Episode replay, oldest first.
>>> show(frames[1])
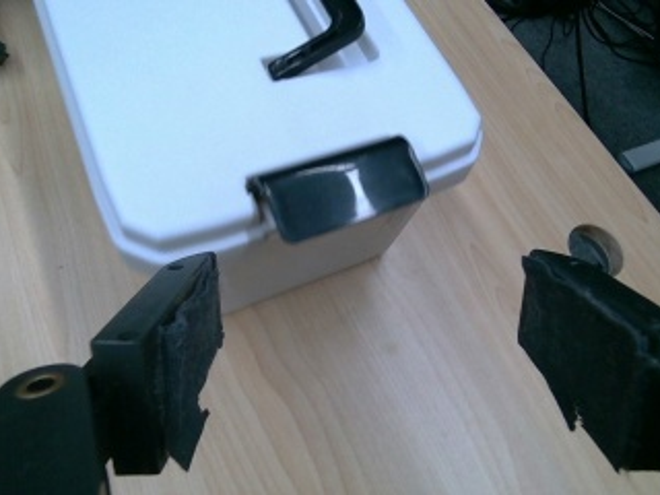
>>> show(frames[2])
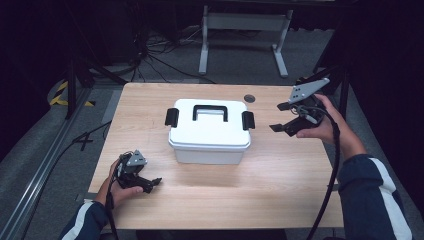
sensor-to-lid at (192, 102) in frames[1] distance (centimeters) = 20.3
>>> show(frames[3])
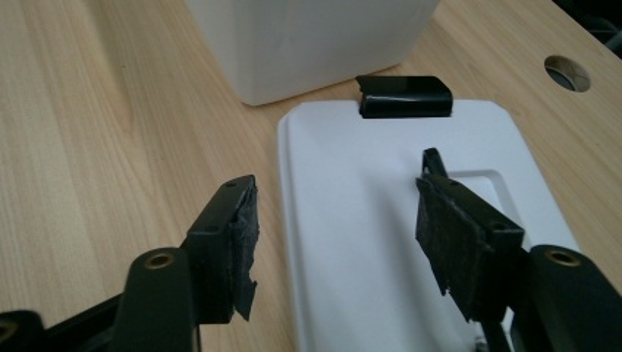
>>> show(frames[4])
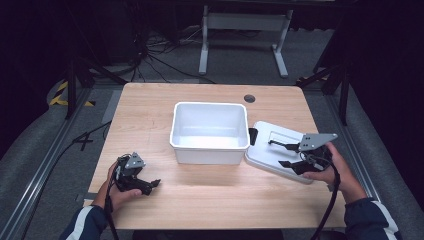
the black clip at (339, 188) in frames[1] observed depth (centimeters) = 18.7
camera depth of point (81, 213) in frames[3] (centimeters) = 18.2
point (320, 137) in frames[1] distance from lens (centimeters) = 20.6
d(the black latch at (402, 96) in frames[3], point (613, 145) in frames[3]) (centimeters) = 22.9
